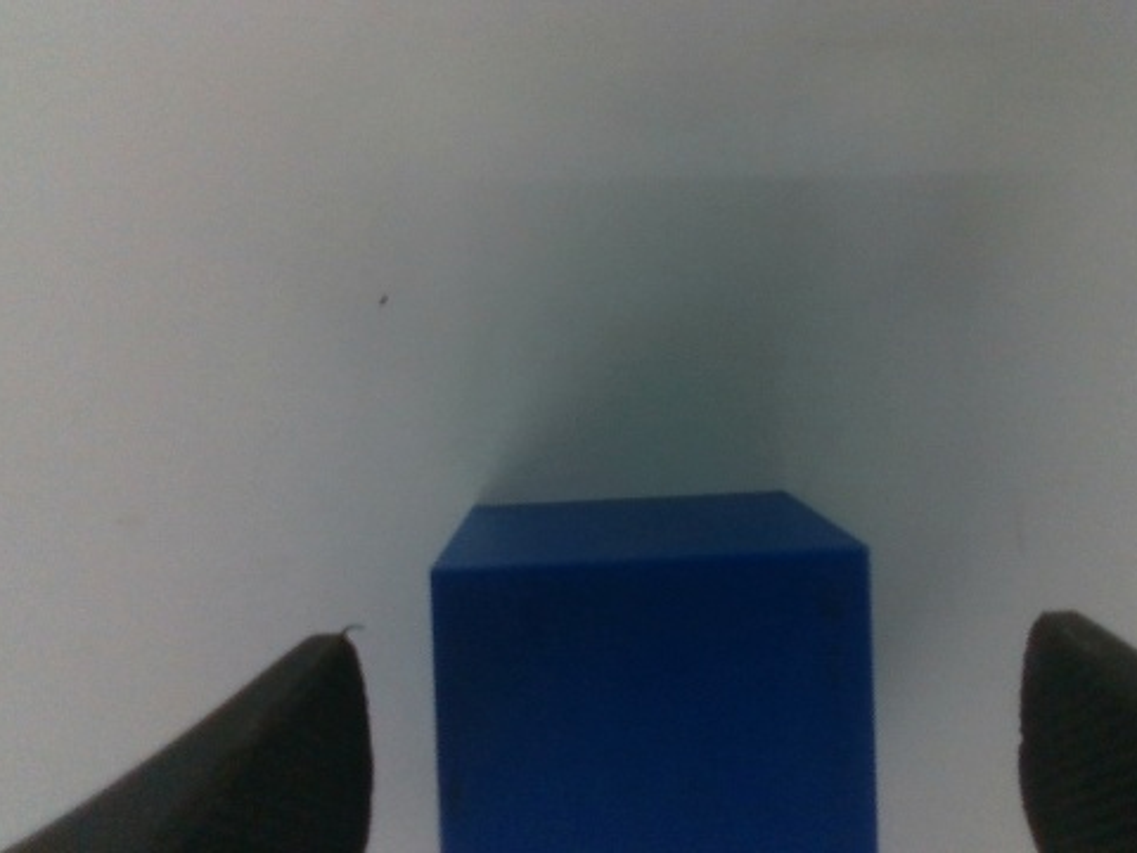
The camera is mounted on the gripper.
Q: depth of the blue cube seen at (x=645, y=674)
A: The z-distance from the camera to the blue cube seen at (x=645, y=674) is 4.9 in.
